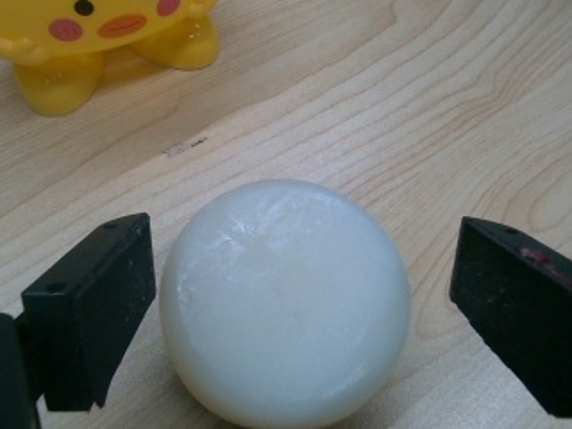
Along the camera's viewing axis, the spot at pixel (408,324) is 0.10 meters out.
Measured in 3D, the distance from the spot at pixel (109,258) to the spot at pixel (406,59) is 0.17 meters.
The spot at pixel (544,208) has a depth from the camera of 0.16 meters.
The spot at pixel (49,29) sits 0.12 meters from the camera.
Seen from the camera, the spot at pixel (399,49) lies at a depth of 0.20 meters.
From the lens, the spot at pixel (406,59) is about 0.19 meters away.
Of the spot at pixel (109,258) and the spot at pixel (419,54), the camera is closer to the spot at pixel (109,258).
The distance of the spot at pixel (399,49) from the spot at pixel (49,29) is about 0.15 meters.
